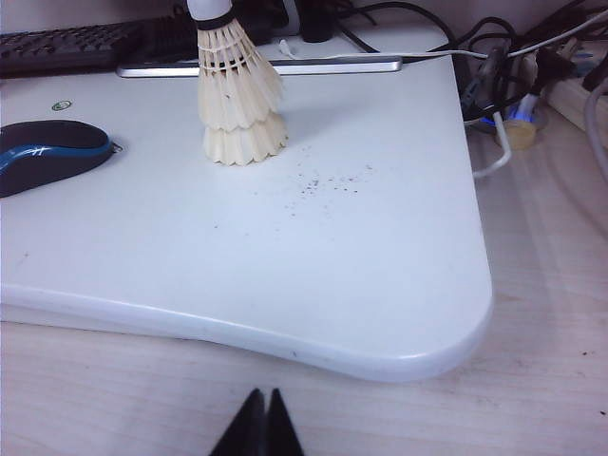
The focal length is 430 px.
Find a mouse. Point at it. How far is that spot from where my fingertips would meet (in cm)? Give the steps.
Where the fingertips would meet: at (269, 394), depth: about 9.6 cm
Mouse: at (43, 152), depth: about 30.3 cm
Forward = object depth - fingertip depth = 30.3 - 9.6 = 20.7 cm
Right of the fingertips: about -17.7 cm
Down from the fingertips: about -8.9 cm
Distance = sqrt(forward^2 + right^2 + down^2) = sqrt(20.7^2 + (-17.7)^2 + (-8.9)^2) = 28.7 cm
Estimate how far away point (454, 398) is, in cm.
22.0
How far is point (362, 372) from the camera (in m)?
0.184
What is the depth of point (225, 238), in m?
0.246
